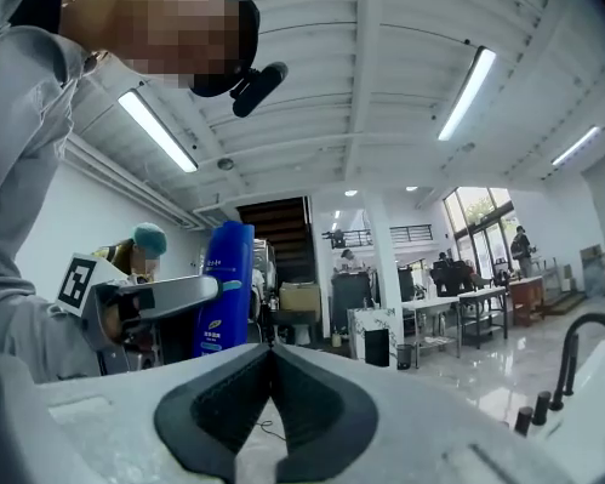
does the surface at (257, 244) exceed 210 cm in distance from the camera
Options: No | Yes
Yes
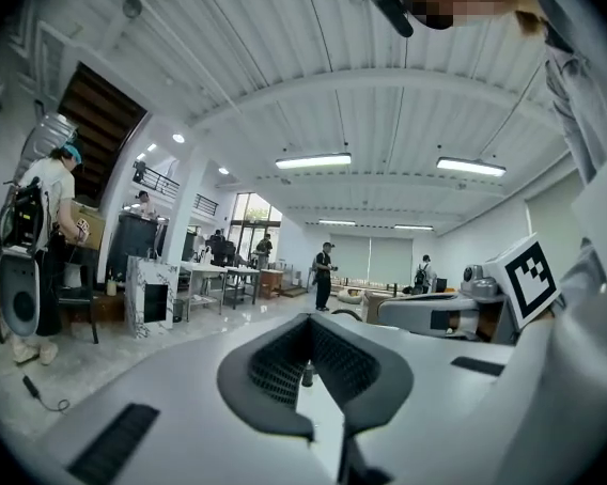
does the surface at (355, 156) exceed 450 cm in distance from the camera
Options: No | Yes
No
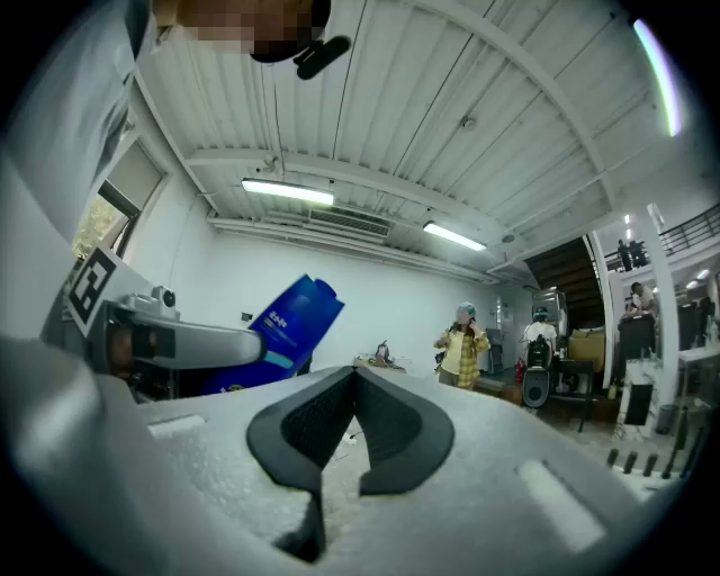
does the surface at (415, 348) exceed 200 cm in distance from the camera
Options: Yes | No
Yes
